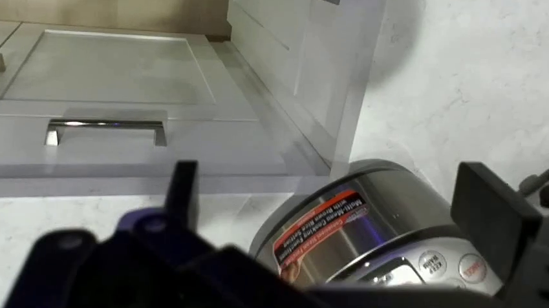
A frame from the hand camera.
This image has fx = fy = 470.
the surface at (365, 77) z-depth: 472 mm.
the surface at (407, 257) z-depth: 376 mm.
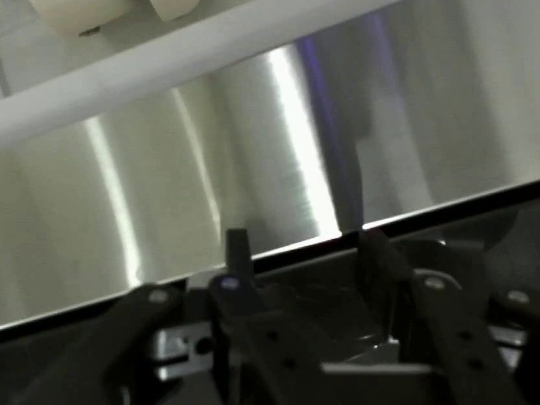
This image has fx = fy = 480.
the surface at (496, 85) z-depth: 174 mm.
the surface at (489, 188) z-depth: 179 mm.
